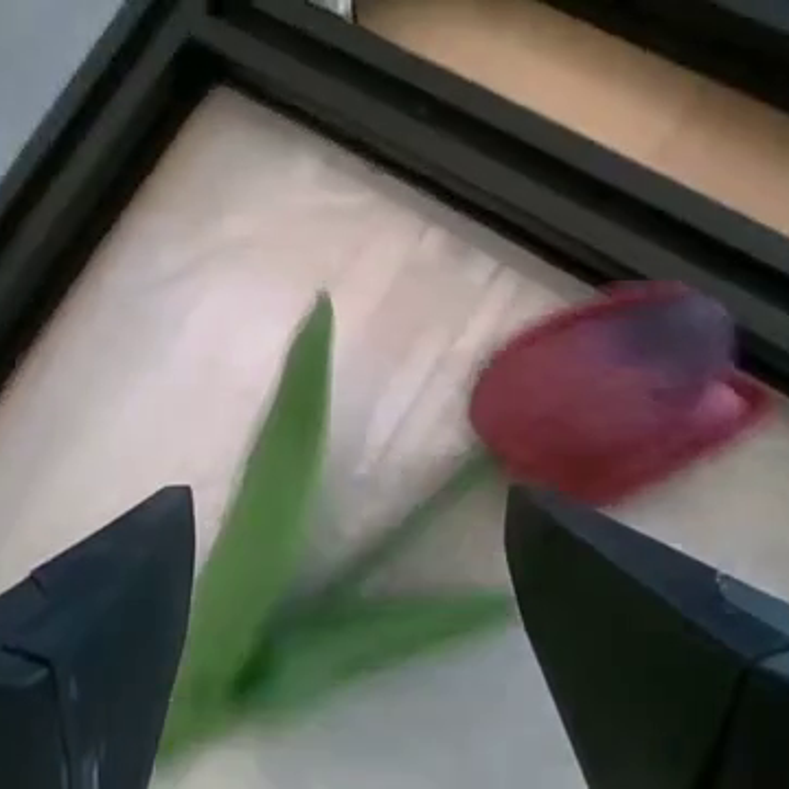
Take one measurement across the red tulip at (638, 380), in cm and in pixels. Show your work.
Real size: about 5.0 cm
Edges: (493, 454), (732, 334)
Size in pixels = sqrt((732 - 493)^2 + (454 - 334)^2) = 267 px
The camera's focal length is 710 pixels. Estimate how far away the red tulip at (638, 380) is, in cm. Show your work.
Distance from the camera = focal length * real size / size in pixels = 710 * 5.0 / 267 = 13.3 cm
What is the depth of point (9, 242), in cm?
20.3
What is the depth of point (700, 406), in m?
0.132
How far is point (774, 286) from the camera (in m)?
0.157
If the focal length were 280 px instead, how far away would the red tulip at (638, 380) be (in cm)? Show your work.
Distance from the camera = focal length * real size / size in pixels = 280 * 5.0 / 267 = 5.2 cm
